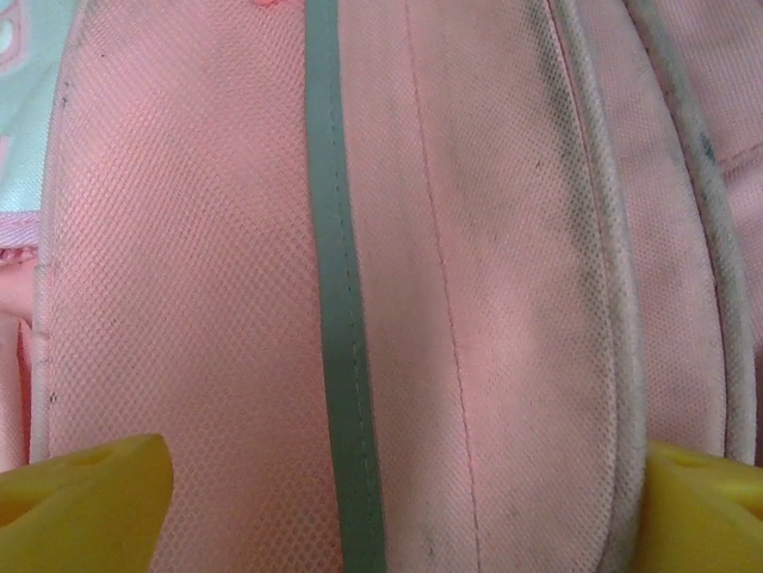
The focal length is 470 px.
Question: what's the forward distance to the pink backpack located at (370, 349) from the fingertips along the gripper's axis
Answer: 0.8 centimetres

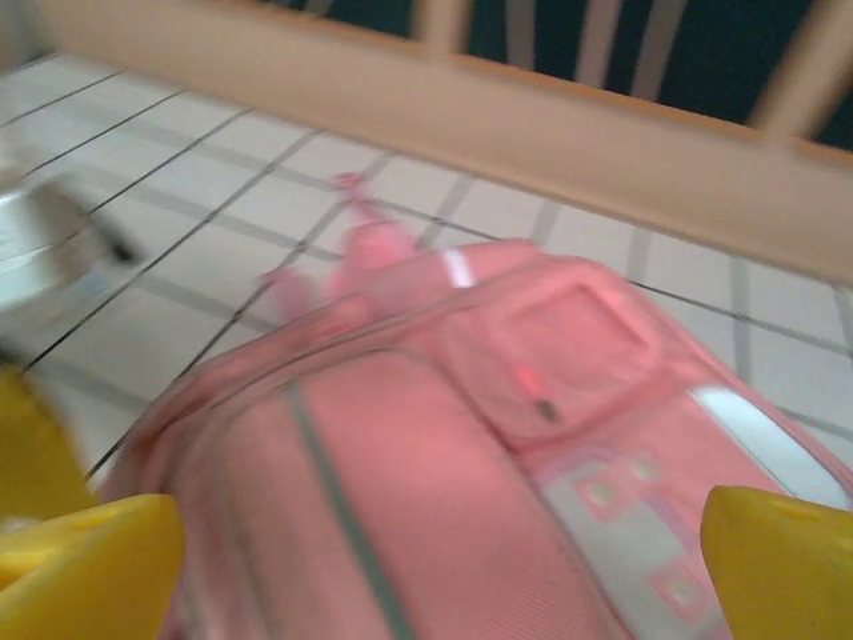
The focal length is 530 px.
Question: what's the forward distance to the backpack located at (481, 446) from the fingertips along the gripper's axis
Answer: 17.0 centimetres

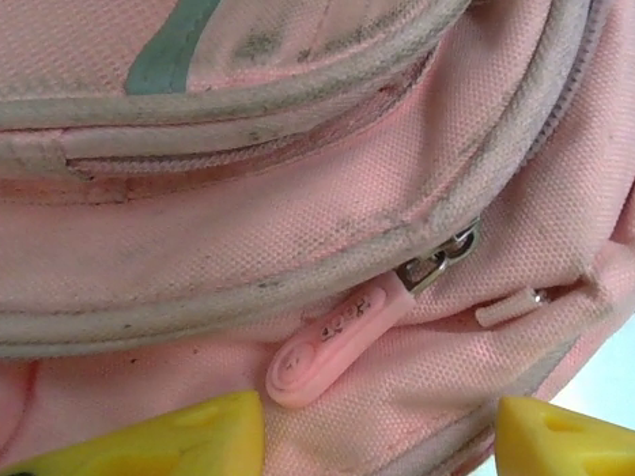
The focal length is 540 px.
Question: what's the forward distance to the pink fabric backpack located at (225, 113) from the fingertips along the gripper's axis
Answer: 1.1 centimetres

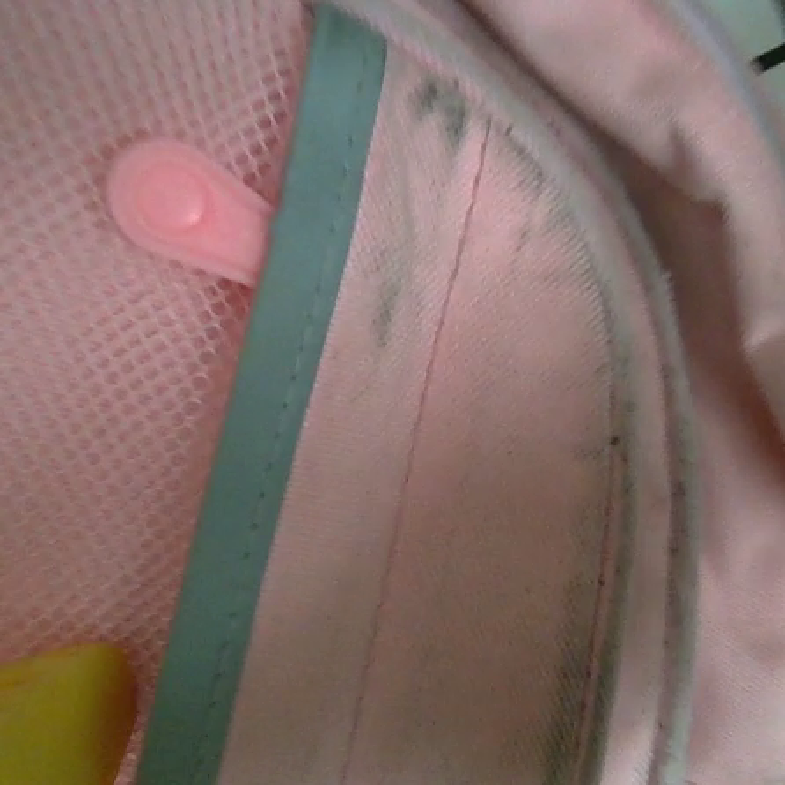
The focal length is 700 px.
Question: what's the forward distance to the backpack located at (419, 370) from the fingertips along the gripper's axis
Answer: 2.8 centimetres

